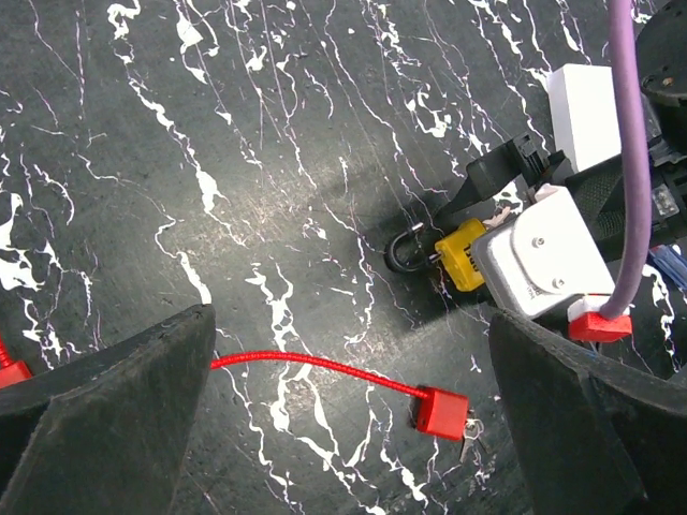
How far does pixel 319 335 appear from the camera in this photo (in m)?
0.33

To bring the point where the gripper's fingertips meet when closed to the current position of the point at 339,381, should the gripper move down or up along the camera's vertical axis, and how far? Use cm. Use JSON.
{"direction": "down", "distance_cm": 7.0}

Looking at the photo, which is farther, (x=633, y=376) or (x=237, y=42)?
(x=237, y=42)

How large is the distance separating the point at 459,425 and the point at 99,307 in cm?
26.0

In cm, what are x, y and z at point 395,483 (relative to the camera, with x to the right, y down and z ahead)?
(3.9, 16.8, 34.1)

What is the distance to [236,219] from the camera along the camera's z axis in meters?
0.32

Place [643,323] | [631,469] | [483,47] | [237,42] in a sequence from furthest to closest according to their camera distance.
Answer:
[643,323]
[483,47]
[237,42]
[631,469]

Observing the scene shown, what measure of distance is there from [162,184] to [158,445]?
0.23 m

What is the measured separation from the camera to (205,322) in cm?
14.4

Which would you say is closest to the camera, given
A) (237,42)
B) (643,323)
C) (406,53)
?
(237,42)

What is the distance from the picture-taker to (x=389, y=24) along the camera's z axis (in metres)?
0.37

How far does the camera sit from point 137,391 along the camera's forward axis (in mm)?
100

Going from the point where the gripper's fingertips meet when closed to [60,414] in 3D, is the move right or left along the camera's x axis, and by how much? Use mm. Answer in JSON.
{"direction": "left", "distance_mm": 47}

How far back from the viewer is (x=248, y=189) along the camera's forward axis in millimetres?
325

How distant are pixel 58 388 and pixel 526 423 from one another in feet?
0.34

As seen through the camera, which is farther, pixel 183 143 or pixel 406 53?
pixel 406 53

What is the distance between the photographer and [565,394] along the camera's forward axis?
96 millimetres

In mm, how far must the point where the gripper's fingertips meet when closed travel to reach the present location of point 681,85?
161

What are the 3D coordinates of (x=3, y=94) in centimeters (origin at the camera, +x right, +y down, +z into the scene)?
(-20.5, -9.8, 28.3)

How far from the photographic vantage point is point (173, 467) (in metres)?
0.12

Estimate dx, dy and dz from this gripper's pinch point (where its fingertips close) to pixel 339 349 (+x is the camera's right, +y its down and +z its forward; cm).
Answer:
(-0.5, 4.7, 18.7)

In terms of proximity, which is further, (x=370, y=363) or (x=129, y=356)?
(x=370, y=363)

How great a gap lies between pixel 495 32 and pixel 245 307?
322 millimetres

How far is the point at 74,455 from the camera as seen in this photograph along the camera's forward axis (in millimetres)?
78

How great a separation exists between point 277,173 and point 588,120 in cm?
28.1

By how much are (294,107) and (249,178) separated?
0.210 feet

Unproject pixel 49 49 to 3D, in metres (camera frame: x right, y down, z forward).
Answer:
(-0.183, -0.130, 0.294)
